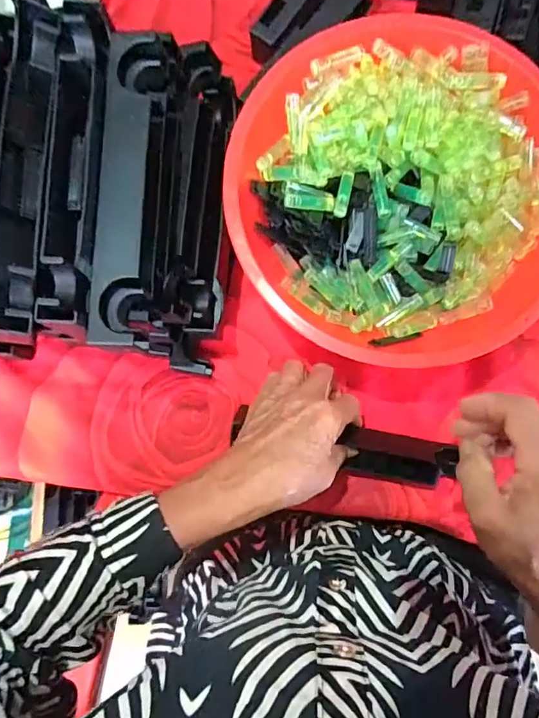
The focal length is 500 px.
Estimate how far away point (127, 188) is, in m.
0.30
